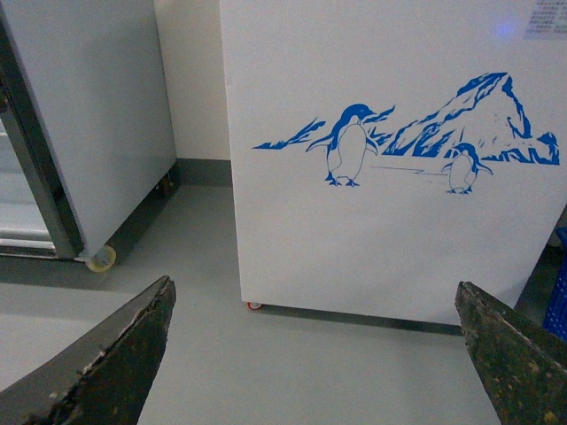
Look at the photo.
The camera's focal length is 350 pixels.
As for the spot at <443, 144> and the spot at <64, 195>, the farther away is the spot at <64, 195>.
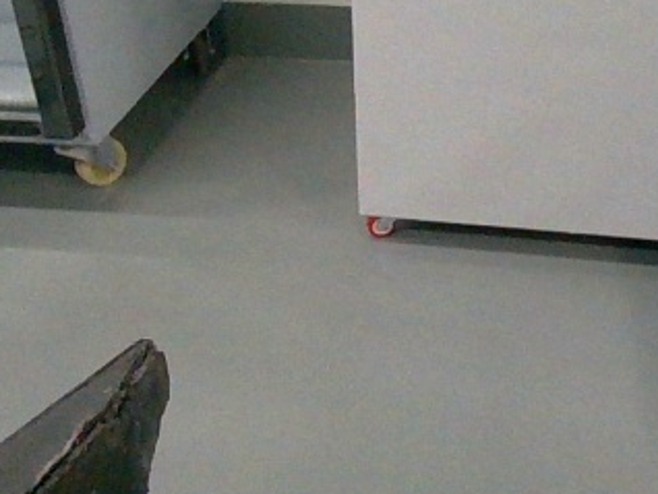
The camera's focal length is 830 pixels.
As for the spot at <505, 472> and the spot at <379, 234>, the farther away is the spot at <379, 234>.
